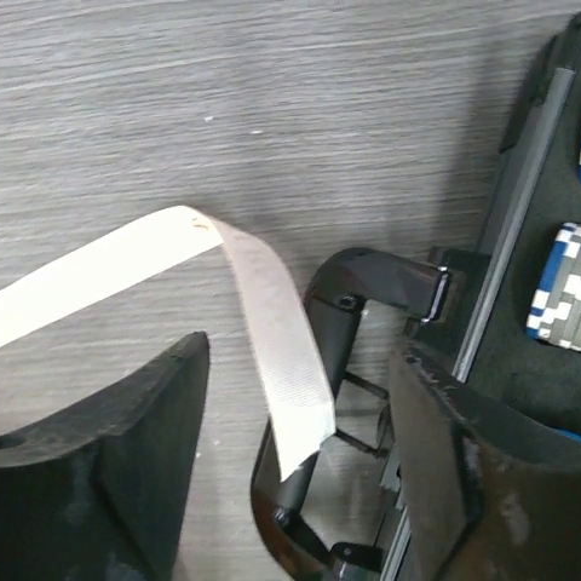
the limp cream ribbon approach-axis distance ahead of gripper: 85mm.
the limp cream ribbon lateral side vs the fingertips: Left.
